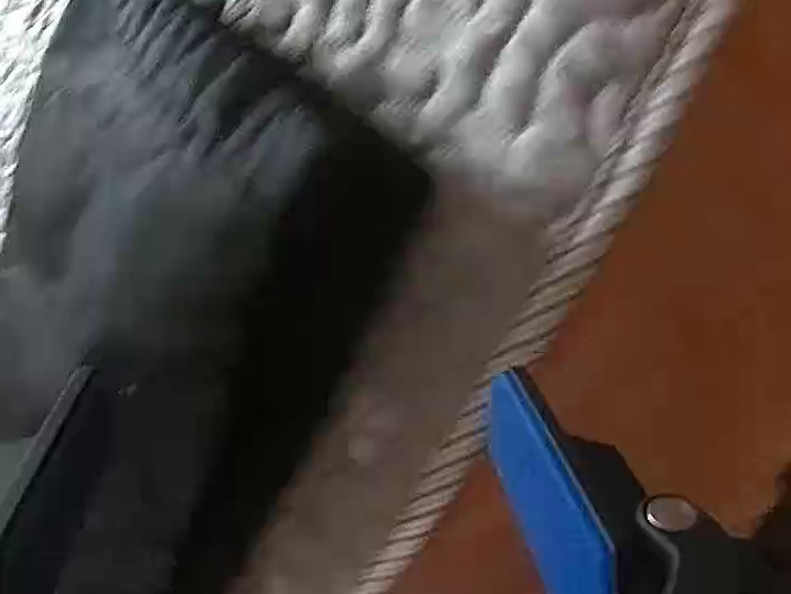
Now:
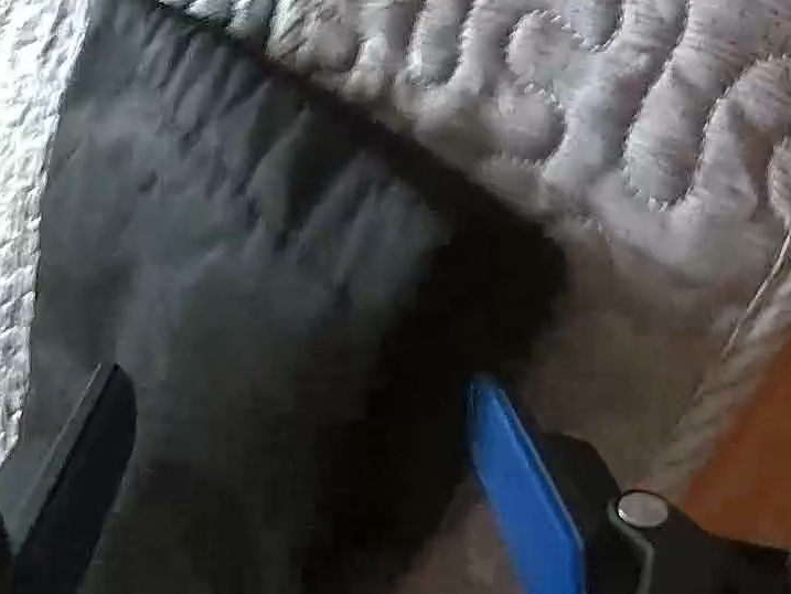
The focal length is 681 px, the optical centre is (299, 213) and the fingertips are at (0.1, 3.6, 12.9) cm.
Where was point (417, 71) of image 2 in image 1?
[335, 34]
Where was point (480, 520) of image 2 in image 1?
[360, 403]
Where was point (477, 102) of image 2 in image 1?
[376, 58]
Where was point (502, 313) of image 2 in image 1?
[380, 217]
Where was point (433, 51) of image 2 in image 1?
[347, 18]
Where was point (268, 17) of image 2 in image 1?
out of view
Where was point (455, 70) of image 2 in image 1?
[363, 33]
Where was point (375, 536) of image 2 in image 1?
[275, 416]
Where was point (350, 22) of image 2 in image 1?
out of view
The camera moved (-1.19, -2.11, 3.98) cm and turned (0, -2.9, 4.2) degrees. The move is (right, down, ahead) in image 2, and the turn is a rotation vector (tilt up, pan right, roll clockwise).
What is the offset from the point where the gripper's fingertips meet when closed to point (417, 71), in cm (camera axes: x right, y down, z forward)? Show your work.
Same point in image 1: (335, 34)
Lens distortion: small
Corrected for the turn = (335, 34) rotated by (0, 2.9, -4.2) degrees = (356, 30)
Shift in x = 356 − 417 = -61 px
Pixels from centre = 356 − 299 = 57 px
Depth = (focal length × move right − pixels from centre × move ahead) / shift = (681 × (-1.19) − 57 × 3.98) / (-61) = (-810.39 − 226.86) / (-61) = -1037.25 / (-61) = 17.0 cm
Right of the camera = (x − centre x) × depth / focal length = (417 − 299) × 17.0 / 681 = 2.9 cm
Down from the camera = (y − centre y) × depth / focal length = (71 − 213) × 17.0 / 681 = -3.5 cm
From the fingertips = (right, down, depth) − fingertips = (2.9, -3.5, 17.0) − (0.1, 3.6, 12.9) = (2.8, -7.1, 4.1) cm
Between the fingers? no
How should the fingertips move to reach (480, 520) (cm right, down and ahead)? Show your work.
Same point in image 1: (360, 403)
Lens distortion: too large to triangulate
Depth by eye ≈ 14.8 cm
Right of the camera ≈ 4.4 cm
Down from the camera ≈ 7.4 cm
From the fingertips = (right, down, depth) − fingertips = (4.4, 7.4, 14.8) − (0.1, 3.6, 12.9) = (4.3, 3.8, 1.9) cm
Between the fingers? no
